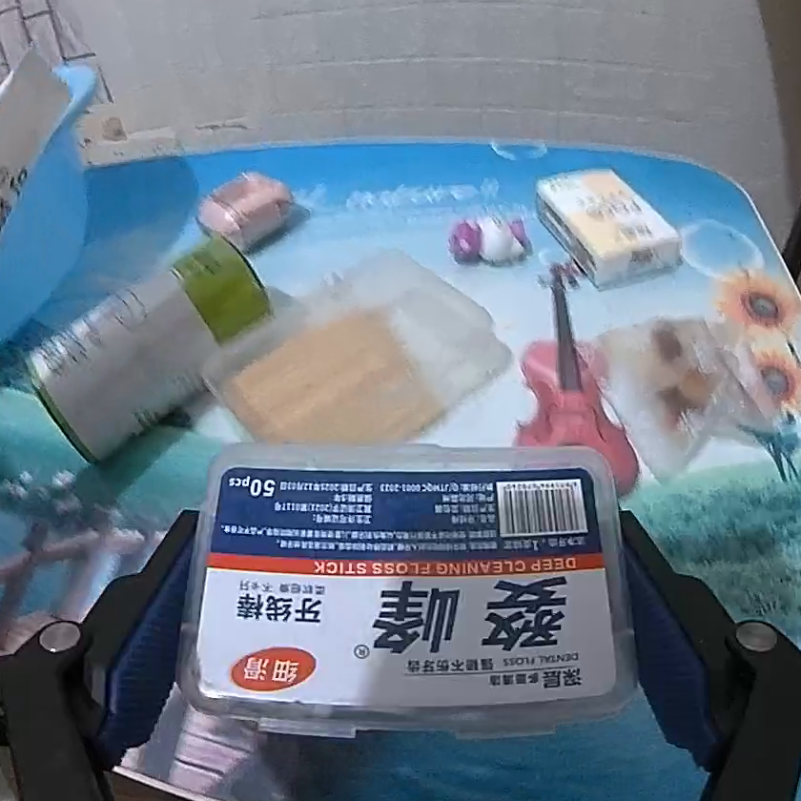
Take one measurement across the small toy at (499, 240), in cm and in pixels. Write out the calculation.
Physical size: about 3.7 cm
Opposite edges: (448, 240), (528, 240)
Size in pixels = 528 - 448 = 80 px
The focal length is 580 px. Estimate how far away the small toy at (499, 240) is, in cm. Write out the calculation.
Depth = focal length * physical size / size in pixels = 580 * 3.7 / 80 = 26.8 cm
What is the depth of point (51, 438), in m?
0.217
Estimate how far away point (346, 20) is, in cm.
67.7
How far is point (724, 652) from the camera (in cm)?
6.7
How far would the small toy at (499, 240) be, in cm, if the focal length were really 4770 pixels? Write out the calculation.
Depth = focal length * physical size / size in pixels = 4770 * 3.7 / 80 = 220.6 cm
